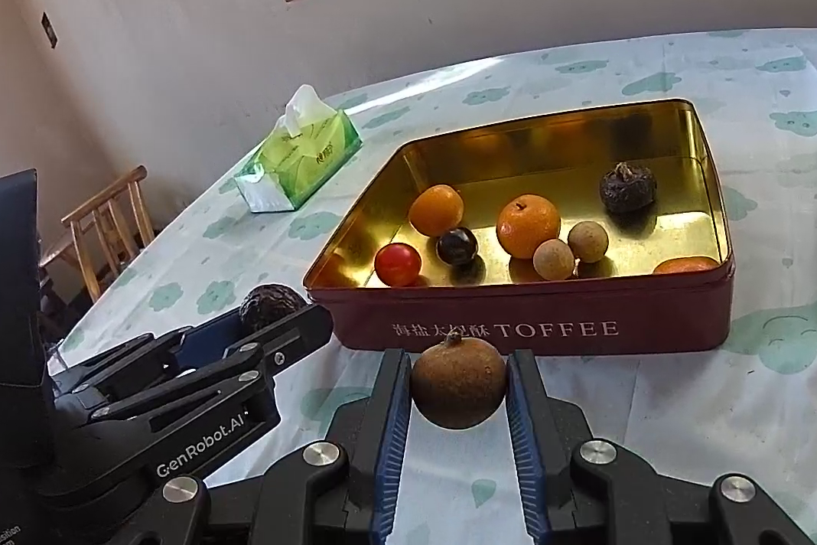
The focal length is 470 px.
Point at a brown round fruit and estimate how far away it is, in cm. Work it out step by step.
Pixel: (458, 386)
Edge pixels: (418, 410), (501, 355)
Apparent size = sqrt((501 - 418)**2 + (410 - 355)**2) = 100 px
Physical size ~ 2.5 cm
Depth = focal length * physical size / apparent size = 470 * 2.5 / 100 = 11.8 cm
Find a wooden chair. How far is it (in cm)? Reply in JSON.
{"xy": [105, 229], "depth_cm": 113.4}
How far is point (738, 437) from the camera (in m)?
0.157
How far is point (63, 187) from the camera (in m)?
2.023
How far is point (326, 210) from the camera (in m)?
0.459
